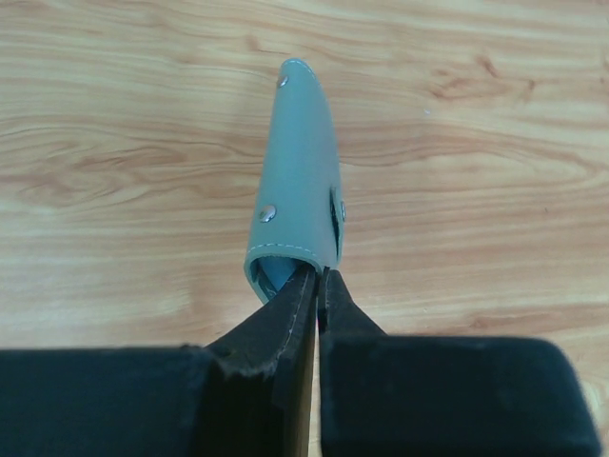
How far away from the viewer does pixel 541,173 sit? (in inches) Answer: approx. 11.4 in
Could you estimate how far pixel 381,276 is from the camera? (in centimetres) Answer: approx. 26.6 cm
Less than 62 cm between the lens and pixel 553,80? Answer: yes
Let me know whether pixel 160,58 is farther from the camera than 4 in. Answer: yes
